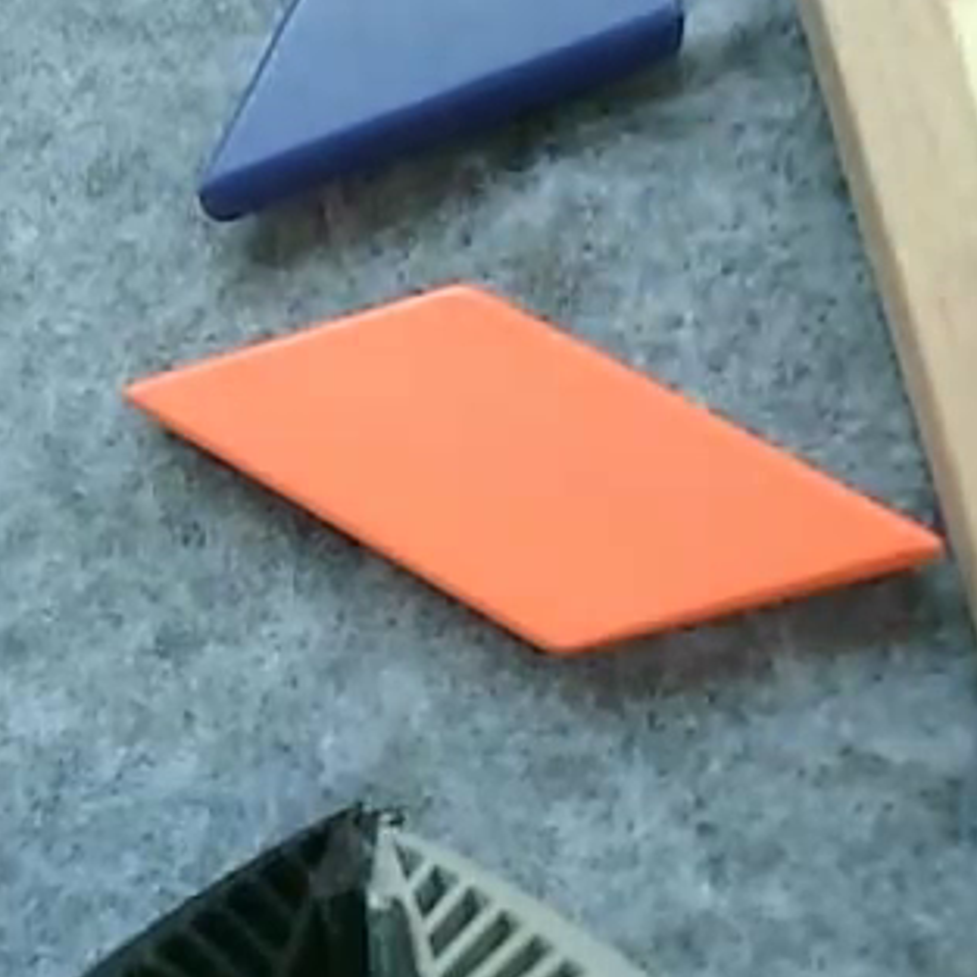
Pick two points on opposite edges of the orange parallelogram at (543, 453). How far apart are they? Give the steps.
Physical size: about 2.5 cm
Edges: (463, 601), (598, 355)
Size in the image = sqrt((598 - 463)^2 + (601 - 355)^2) = 281 px
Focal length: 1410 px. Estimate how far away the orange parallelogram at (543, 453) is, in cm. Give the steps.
Distance from the camera = focal length * physical size / size in the image = 1410 * 2.5 / 281 = 12.5 cm
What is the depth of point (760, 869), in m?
0.13
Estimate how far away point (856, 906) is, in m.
0.13
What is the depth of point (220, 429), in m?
0.13
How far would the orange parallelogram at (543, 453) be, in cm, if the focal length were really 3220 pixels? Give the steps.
Distance from the camera = focal length * physical size / size in the image = 3220 * 2.5 / 281 = 28.6 cm
